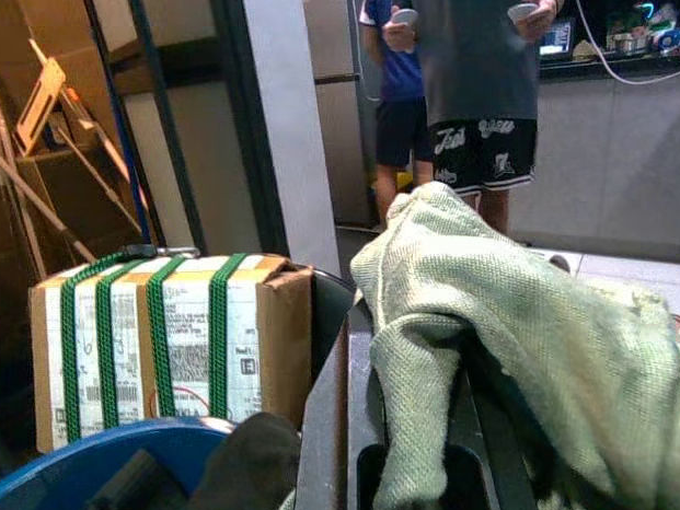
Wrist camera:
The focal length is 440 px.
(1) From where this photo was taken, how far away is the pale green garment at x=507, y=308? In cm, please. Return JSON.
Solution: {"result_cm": 6.9}
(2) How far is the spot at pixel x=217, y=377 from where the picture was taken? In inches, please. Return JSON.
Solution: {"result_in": 14.1}
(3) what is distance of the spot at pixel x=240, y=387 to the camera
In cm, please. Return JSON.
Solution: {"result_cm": 35.2}
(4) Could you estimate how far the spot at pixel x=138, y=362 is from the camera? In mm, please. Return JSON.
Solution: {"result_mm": 375}
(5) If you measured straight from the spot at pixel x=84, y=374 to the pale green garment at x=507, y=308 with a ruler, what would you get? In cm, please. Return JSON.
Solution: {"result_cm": 41.9}
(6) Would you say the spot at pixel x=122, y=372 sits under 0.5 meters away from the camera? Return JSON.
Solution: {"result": true}
